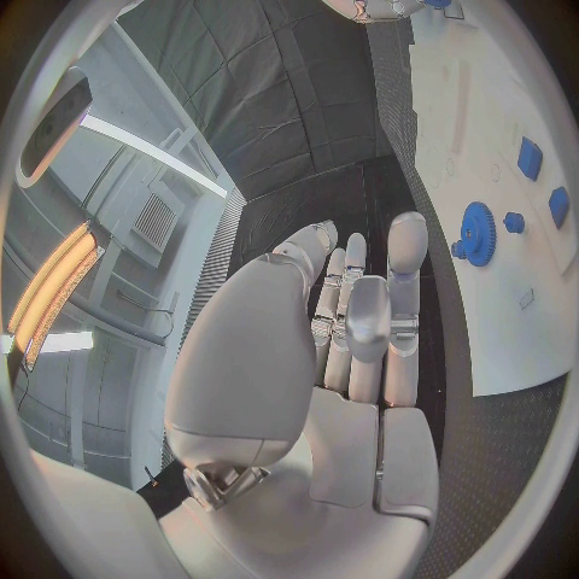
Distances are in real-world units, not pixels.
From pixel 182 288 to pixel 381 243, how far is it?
1873mm

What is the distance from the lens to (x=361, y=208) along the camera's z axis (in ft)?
2.760

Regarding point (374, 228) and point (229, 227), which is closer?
point (374, 228)

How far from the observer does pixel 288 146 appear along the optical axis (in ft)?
3.350

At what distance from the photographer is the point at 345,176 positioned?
97.5 centimetres

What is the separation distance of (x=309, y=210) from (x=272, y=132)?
568mm

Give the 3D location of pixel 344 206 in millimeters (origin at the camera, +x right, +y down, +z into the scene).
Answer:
(311, -401, 892)

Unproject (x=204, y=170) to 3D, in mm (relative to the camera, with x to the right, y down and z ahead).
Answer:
(-1572, -1735, 2390)

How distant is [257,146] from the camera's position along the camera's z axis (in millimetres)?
1054

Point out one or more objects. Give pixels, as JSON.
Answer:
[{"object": "blue gear", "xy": [477, 233]}]

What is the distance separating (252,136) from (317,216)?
2.392 ft

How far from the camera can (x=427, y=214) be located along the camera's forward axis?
249 millimetres

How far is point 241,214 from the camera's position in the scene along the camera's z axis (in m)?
1.289

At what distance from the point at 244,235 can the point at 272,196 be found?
0.342 meters

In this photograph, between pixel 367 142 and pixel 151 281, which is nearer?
pixel 367 142

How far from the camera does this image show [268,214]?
1144 millimetres

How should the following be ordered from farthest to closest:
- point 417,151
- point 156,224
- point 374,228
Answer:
1. point 156,224
2. point 374,228
3. point 417,151

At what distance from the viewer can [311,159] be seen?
1060mm
